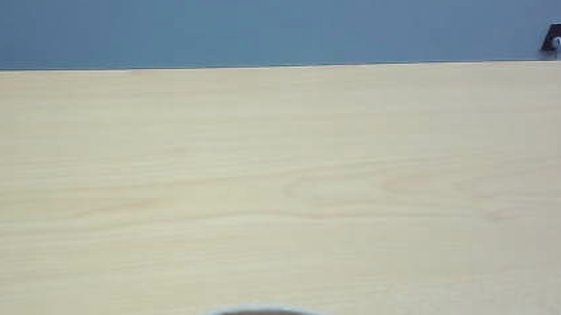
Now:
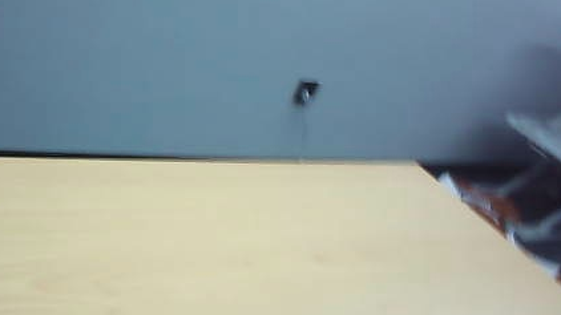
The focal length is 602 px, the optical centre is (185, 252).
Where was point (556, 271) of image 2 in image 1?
out of view
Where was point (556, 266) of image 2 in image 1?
out of view
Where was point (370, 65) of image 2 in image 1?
out of view
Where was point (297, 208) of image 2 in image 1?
out of view
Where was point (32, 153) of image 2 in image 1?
hidden
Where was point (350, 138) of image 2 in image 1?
out of view
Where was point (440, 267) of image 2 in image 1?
out of view
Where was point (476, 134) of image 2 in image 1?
out of view
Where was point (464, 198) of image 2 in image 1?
out of view
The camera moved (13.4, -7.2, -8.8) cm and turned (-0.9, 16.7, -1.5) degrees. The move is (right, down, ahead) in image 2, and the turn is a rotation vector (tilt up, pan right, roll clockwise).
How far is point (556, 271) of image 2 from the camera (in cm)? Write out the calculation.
Same point in image 1: out of view, so can't triangulate
Depth: about 249.2 cm
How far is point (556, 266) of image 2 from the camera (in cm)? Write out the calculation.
Same point in image 1: out of view, so can't triangulate
Depth: about 253.5 cm
